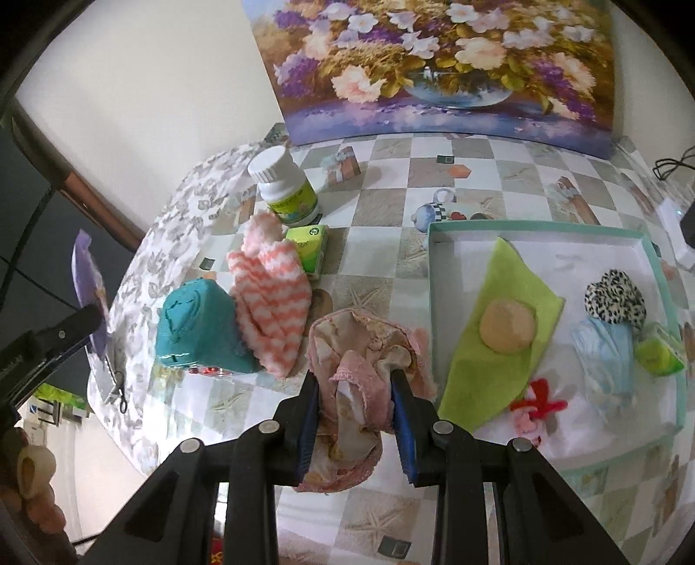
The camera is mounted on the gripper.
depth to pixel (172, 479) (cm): 4.9
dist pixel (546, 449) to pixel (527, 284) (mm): 154
